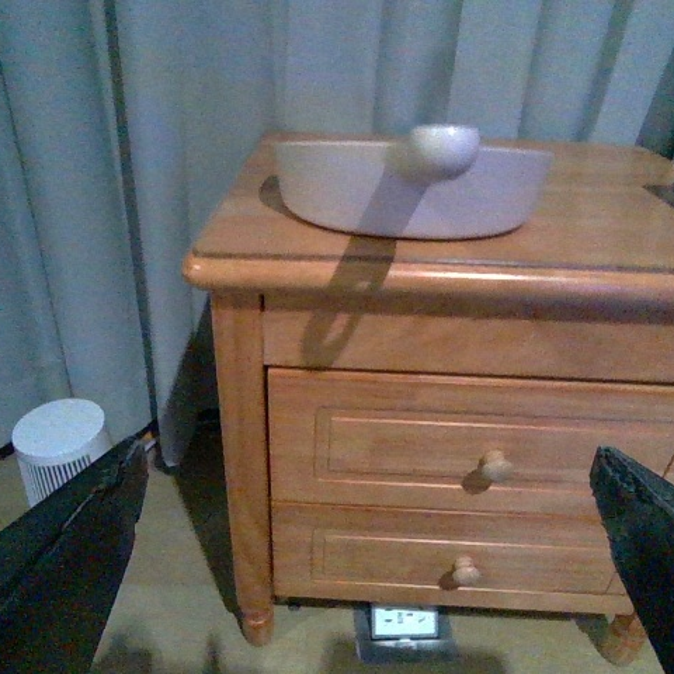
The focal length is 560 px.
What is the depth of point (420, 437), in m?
0.46
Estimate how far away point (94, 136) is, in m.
0.66
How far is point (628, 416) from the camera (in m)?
0.44
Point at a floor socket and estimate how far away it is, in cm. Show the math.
Location: (402, 621)
Edge pixels: (355, 634), (451, 634)
Apparent size = 451 - 355 = 96 px
Physical size ≈ 11.1 cm
Distance = focal length * physical size / apparent size = 560 * 11.1 / 96 = 64.8 cm
